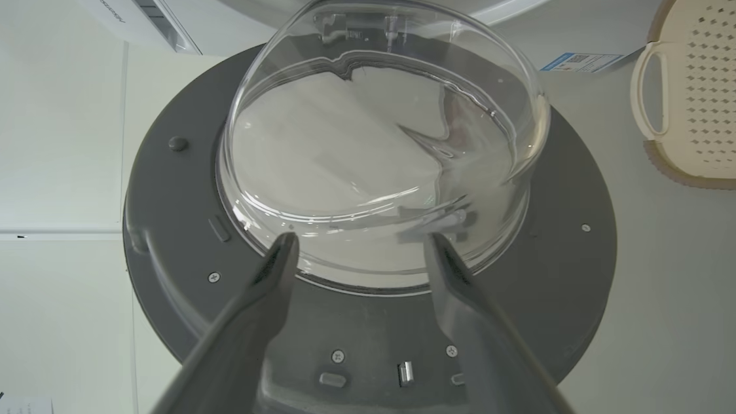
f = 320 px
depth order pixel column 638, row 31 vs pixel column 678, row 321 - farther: pixel column 678, row 321
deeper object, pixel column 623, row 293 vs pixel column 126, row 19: pixel column 623, row 293
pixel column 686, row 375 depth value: 436 mm
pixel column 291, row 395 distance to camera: 169 mm
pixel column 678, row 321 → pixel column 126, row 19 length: 873 mm
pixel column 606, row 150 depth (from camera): 624 mm
